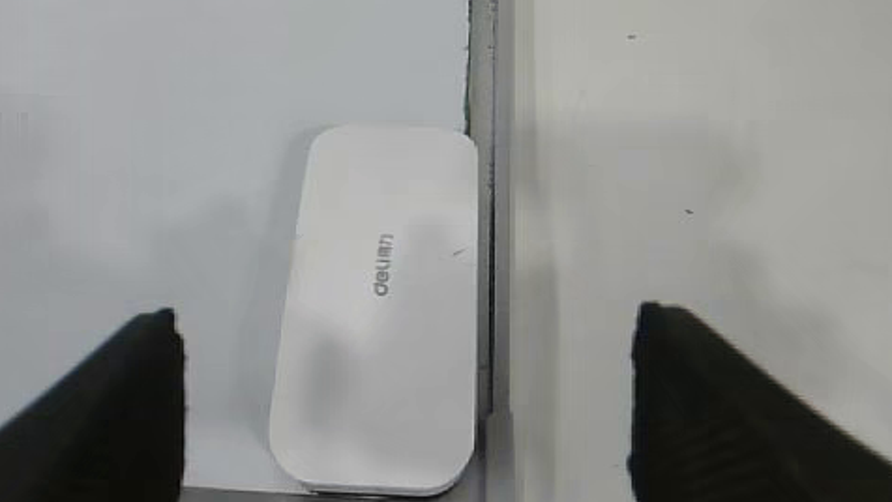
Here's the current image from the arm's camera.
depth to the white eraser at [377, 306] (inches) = 11.4
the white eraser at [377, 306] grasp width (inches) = 2.4
